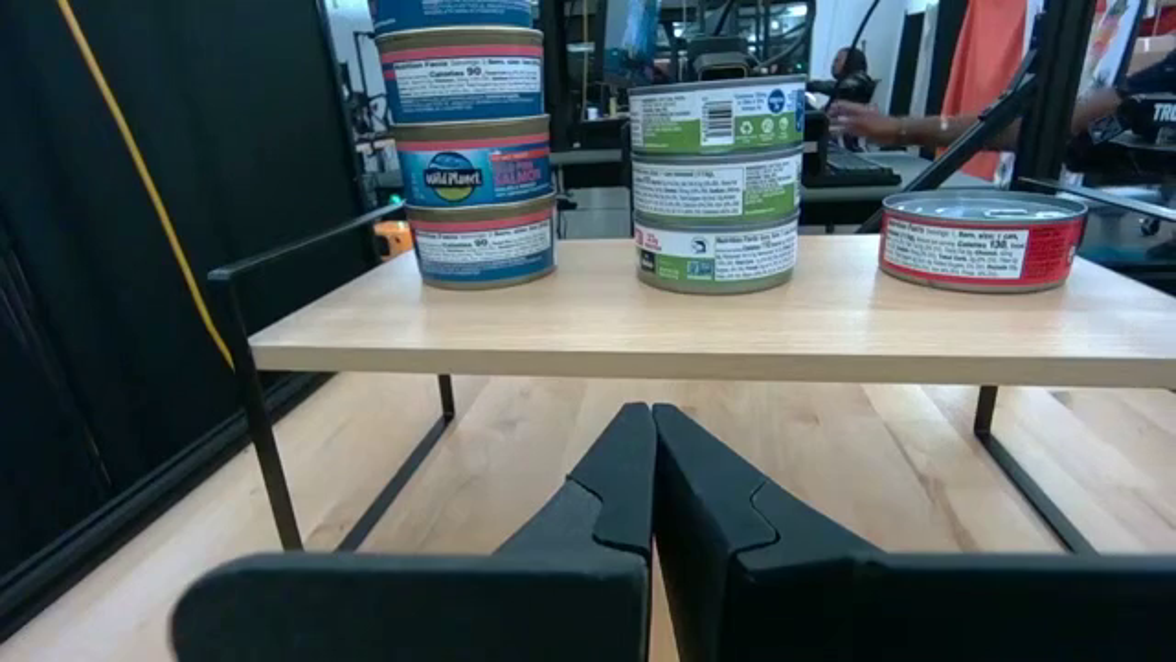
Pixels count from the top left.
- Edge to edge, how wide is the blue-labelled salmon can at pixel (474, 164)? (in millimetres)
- roughly 41 millimetres
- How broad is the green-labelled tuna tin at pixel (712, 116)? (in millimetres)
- roughly 30 millimetres
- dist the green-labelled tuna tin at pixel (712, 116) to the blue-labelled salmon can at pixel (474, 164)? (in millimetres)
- roughly 121 millimetres
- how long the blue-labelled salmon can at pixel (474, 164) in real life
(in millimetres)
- roughly 79 millimetres
